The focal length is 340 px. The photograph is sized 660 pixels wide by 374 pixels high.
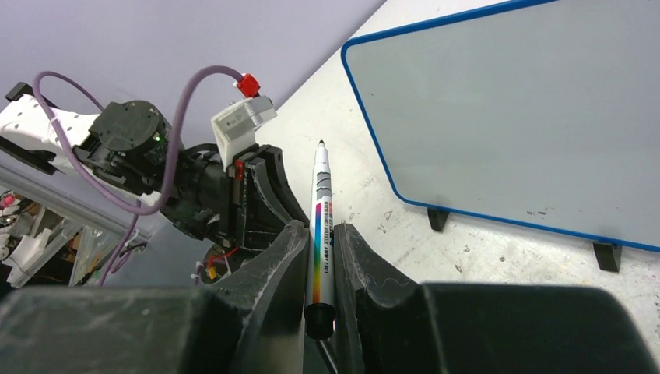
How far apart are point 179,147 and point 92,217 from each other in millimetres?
587

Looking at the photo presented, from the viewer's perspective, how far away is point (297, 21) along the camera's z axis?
764mm

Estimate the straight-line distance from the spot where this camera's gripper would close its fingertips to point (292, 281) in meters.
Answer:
0.070

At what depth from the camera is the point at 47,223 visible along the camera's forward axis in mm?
1230

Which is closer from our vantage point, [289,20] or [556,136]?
[556,136]

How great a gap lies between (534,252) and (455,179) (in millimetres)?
103

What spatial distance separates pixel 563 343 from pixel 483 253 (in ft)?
1.190

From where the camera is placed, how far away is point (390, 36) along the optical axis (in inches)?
11.40

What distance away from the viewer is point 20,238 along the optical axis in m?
1.235

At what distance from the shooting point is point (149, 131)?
0.301 m

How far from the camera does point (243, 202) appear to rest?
0.338 metres

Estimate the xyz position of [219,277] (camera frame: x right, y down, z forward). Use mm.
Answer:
(-189, 159, 587)

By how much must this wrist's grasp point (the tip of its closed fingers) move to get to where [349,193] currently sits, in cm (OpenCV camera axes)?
(3.6, -0.7, 37.4)

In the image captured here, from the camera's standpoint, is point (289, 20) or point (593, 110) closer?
point (593, 110)

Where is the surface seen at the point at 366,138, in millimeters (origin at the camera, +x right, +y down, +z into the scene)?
(65, -81, 569)

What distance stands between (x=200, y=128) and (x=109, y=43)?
234 millimetres

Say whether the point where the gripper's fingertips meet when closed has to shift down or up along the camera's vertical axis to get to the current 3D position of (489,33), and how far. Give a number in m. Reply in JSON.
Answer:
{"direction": "up", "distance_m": 0.128}

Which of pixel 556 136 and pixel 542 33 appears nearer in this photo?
pixel 542 33

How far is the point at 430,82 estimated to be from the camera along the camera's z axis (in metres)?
0.296

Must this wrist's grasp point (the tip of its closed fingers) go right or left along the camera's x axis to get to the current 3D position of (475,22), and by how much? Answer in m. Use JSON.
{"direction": "right", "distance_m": 0.110}

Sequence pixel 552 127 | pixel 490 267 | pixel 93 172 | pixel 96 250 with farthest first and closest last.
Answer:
pixel 96 250 > pixel 93 172 > pixel 490 267 > pixel 552 127

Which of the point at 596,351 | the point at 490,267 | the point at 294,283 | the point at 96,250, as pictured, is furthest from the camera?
the point at 96,250

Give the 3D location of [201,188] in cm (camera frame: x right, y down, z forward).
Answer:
(-13.4, 0.3, 35.8)

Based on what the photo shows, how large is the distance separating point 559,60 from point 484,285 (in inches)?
10.15

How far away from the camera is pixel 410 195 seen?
0.415 metres

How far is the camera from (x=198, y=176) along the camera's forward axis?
35.5 cm

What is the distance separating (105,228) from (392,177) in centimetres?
72.7
